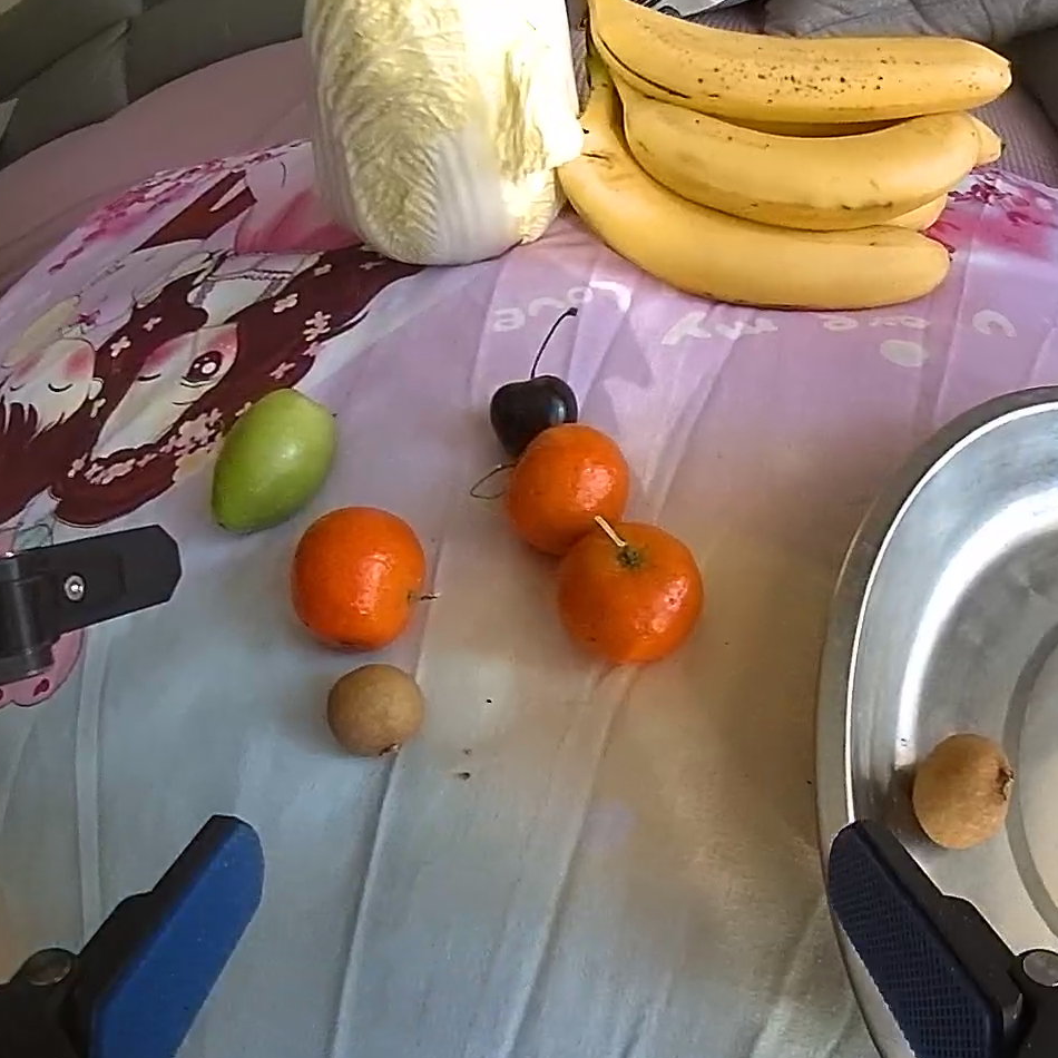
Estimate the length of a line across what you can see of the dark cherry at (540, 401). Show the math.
True size ≈ 2.7 cm
Edge pixels: (495, 431), (568, 384)
Size in the image = √((568 − 495)² + (431 − 384)²) = 87 px
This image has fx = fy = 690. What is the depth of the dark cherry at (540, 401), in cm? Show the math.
Distance = focal length × true size / size in the image = 690 × 2.7 / 87 = 21.4 cm
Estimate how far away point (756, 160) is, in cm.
19.8
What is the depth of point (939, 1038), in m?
0.06
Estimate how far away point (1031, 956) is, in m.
0.06
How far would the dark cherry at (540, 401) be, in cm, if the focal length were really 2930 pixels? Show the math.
Distance = focal length × true size / size in the image = 2930 × 2.7 / 87 = 90.9 cm
